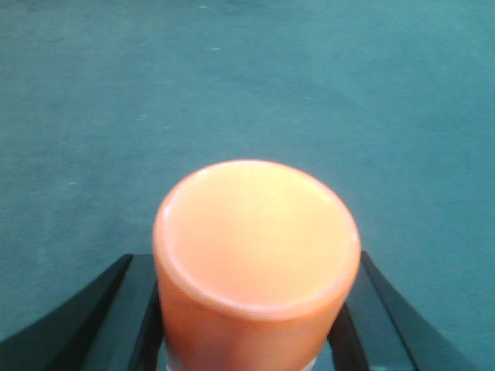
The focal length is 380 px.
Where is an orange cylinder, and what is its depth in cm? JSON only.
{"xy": [257, 249], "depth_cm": 7.8}
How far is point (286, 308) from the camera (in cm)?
7.0
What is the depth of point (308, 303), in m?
0.070
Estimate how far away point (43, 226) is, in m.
0.414
